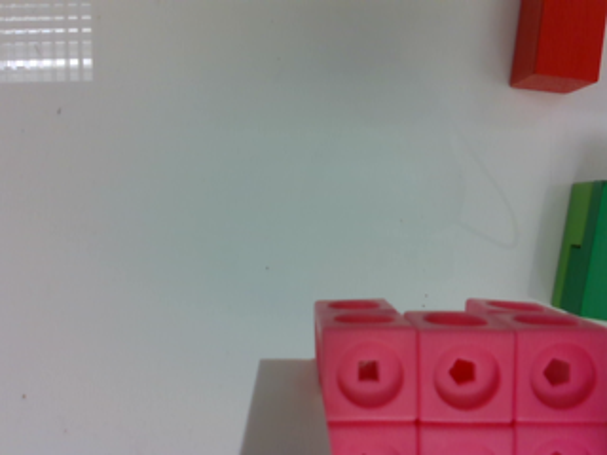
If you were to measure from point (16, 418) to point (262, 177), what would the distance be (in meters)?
0.159

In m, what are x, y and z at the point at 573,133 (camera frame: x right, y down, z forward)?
(0.123, -0.042, 0.268)

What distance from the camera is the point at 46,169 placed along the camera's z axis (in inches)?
10.48

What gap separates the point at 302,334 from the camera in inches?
10.67

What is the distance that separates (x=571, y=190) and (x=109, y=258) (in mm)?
214

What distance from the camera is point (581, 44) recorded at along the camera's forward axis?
0.785ft

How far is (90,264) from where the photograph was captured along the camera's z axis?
0.880 feet

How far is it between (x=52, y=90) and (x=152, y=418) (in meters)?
0.157

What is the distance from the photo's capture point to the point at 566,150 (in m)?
0.268

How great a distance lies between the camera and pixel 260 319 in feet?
0.888

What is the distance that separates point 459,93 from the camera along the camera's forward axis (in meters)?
0.267

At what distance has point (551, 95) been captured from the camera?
10.51 inches

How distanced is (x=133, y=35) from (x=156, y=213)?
0.081 meters

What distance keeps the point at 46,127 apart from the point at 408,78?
0.544 feet

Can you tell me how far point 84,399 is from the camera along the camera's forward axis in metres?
0.271

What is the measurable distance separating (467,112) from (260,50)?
0.323 feet

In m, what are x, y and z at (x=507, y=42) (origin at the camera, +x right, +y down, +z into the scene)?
(0.092, -0.083, 0.266)

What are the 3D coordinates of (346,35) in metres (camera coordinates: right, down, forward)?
(0.019, -0.087, 0.265)
